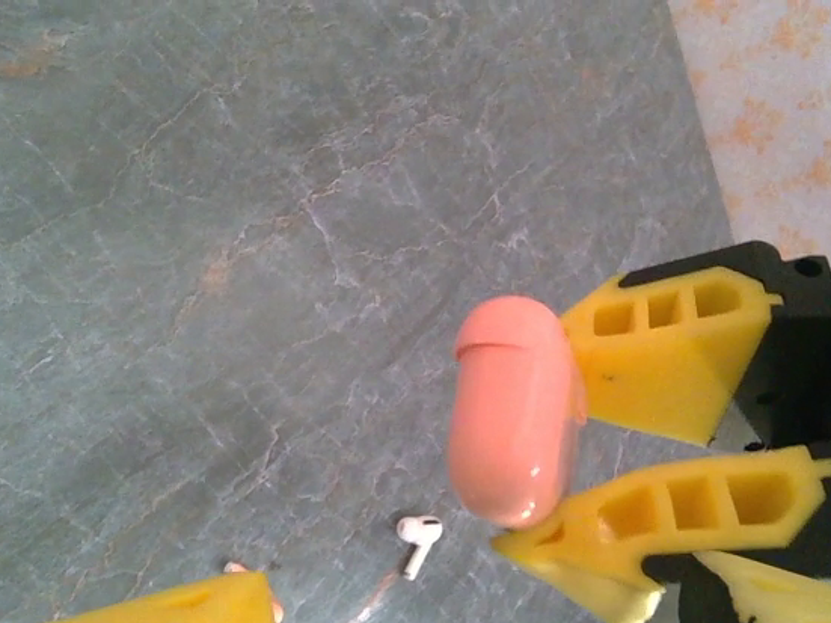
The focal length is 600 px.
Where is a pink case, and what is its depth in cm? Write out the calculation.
Pixel: (519, 408)
Opposite edges: (509, 527), (526, 297)
Span in the image = √((526 − 509)² + (527 − 297)²) = 231 px
Physical span ≈ 4.7 cm
Distance = focal length × physical span / span in the image = 600 × 4.7 / 231 = 12.2 cm
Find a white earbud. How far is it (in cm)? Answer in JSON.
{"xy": [421, 531], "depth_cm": 30.5}
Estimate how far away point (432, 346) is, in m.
0.34
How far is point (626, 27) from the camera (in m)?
0.54
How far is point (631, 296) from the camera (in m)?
0.15
